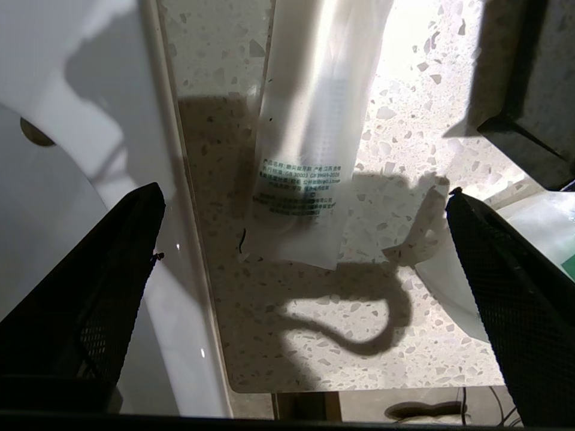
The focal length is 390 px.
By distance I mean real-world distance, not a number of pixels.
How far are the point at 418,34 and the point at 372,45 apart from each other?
17mm

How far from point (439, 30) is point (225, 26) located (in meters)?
0.063

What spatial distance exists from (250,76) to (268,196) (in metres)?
0.038

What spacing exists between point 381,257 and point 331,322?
0.037m

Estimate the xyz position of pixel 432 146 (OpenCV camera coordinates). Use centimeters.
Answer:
(4.8, -2.3, 13.2)

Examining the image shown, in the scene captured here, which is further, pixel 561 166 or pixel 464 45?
pixel 464 45

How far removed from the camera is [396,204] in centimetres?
14.1

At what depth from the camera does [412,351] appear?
0.172 m

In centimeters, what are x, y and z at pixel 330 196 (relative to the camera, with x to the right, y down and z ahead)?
(1.4, -0.6, 12.6)

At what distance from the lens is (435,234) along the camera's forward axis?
14.6cm

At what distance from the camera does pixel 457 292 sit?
123 mm

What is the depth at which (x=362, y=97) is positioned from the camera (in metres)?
0.117

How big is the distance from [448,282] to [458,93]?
2.33 inches

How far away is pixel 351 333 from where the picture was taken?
16.8 cm

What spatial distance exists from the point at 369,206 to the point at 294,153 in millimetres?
42

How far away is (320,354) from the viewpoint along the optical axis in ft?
0.569

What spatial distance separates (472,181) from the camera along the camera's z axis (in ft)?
0.449

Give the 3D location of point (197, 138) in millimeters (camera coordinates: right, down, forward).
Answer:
(-30, -26, 131)

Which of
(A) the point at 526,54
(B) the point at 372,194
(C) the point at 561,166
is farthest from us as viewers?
(B) the point at 372,194

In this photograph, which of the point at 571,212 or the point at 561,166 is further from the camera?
the point at 571,212

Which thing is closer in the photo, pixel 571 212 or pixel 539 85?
pixel 539 85

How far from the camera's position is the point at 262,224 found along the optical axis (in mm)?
134

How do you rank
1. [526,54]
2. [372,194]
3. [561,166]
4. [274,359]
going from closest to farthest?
[561,166], [526,54], [372,194], [274,359]
